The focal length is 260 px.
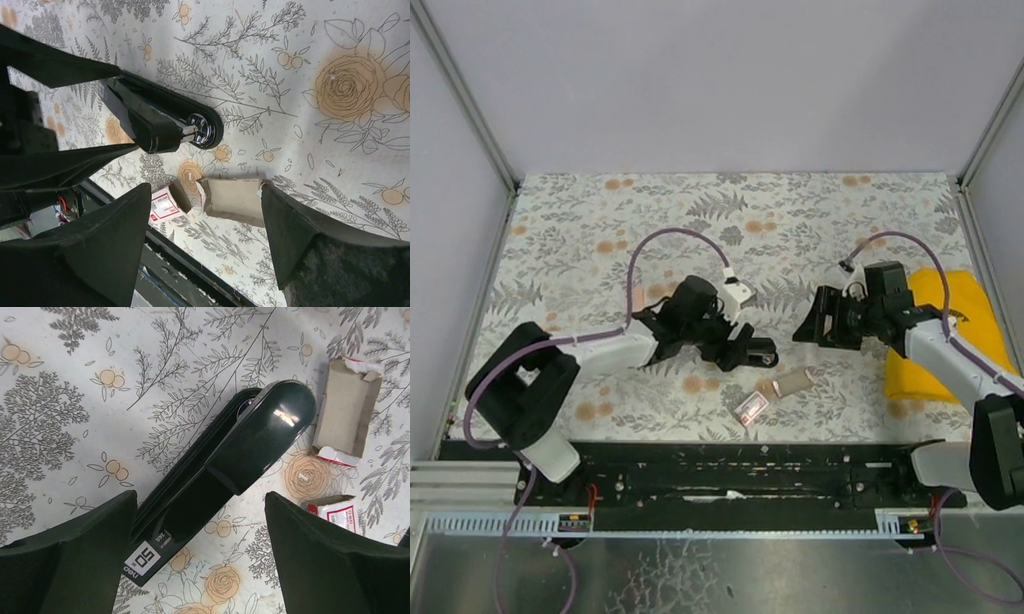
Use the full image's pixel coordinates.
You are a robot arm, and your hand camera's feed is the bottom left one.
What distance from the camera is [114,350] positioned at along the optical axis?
174 millimetres

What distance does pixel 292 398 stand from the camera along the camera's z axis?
0.121m

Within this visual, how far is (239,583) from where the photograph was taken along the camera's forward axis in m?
0.196

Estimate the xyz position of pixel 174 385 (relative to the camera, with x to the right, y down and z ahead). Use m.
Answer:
(-0.022, -0.053, 0.182)

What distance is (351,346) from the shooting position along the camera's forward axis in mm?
205

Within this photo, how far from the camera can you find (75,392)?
171 mm

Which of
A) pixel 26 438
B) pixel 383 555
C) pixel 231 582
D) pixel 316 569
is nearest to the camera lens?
pixel 383 555

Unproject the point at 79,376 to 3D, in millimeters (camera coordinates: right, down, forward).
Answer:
(-83, -56, 171)

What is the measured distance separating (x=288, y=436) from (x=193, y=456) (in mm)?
75

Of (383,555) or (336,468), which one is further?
(336,468)

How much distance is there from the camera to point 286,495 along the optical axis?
200 mm

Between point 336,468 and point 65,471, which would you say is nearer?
point 65,471

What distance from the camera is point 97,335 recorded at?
0.172 metres

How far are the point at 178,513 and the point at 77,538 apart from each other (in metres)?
0.085

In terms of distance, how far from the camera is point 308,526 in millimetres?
91

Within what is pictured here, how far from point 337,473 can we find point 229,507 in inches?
3.70

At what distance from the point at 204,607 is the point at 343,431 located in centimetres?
17.5
